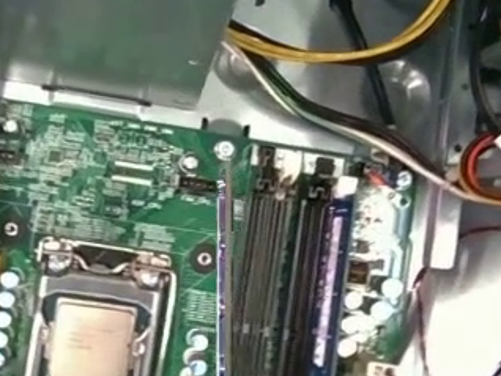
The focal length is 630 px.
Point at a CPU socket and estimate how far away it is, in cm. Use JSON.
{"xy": [104, 298], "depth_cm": 23.6}
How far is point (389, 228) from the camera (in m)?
0.249
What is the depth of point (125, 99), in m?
0.252
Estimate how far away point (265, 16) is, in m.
0.264
